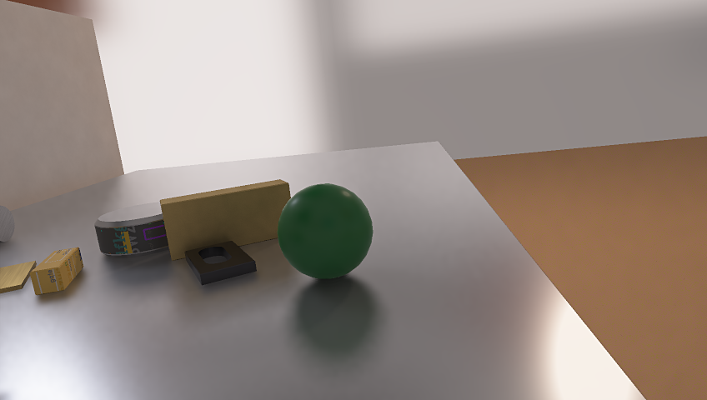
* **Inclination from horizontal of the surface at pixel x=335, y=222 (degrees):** 66
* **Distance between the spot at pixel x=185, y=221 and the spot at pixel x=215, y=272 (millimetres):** 84
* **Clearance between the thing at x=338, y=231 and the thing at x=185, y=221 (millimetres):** 91
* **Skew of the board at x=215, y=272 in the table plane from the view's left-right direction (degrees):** 63
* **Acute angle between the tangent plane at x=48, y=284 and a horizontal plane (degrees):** 90
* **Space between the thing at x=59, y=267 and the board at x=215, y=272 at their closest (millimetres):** 89
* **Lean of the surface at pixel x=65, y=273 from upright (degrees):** 0
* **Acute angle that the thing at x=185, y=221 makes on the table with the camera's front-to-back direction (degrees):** 68
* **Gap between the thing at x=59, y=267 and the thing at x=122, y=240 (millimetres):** 23
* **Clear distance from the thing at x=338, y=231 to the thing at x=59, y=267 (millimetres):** 178
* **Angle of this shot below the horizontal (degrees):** 12
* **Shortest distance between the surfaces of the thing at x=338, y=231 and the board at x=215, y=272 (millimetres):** 36
